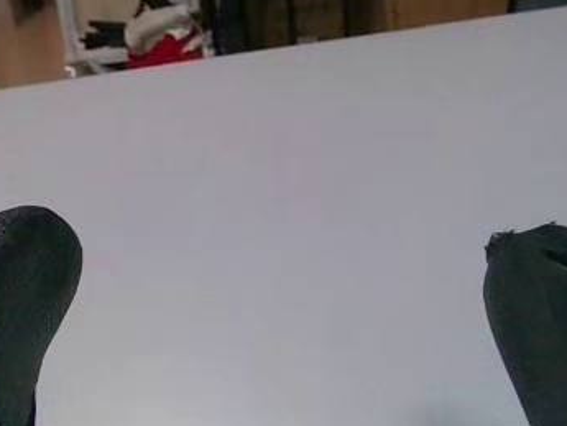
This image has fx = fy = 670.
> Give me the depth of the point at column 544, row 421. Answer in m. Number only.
0.091
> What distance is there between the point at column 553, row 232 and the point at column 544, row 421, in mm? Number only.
25
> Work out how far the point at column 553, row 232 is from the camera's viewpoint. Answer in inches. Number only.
3.6
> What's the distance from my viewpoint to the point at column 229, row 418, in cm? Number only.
24.7
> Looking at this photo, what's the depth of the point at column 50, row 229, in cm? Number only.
9.0
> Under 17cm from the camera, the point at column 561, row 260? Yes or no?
Yes.
